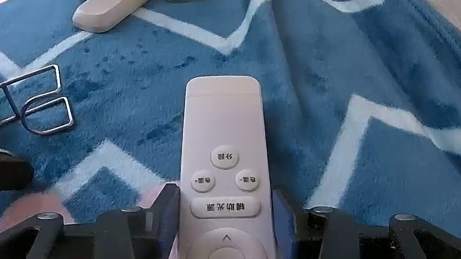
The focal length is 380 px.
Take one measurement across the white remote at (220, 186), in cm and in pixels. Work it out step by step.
Actual span ~ 3.3 cm
Endpoints: (180, 187), (269, 185)
Span in pixels = sqrt((269 - 180)**2 + (187 - 185)**2) = 89 px
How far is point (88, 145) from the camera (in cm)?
19.4
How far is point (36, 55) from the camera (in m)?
0.257
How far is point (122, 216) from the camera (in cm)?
9.2
